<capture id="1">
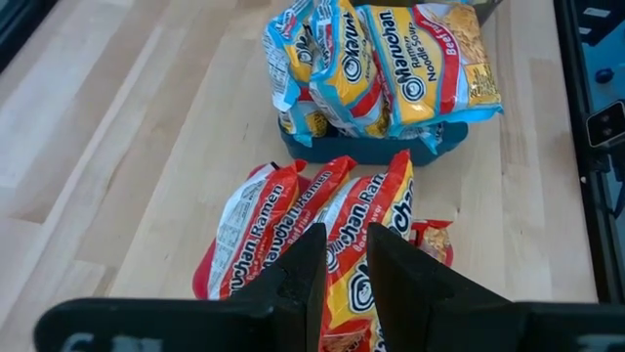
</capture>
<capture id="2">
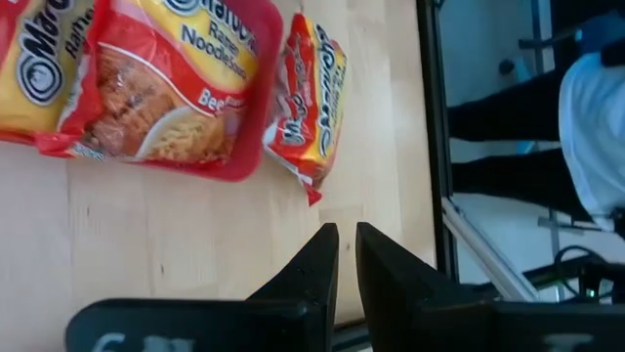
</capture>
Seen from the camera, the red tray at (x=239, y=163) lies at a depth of 0.205 m.
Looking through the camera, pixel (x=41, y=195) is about 0.208 m away.
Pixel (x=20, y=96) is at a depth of 0.128 m.
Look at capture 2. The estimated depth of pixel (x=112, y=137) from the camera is 0.148 m.
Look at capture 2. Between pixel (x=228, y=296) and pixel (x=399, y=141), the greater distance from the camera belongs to pixel (x=399, y=141).
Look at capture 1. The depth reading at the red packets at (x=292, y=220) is 0.219 m.
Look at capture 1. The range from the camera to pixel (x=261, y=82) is 0.401 m.
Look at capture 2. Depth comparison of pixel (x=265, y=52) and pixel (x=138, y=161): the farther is pixel (x=265, y=52).
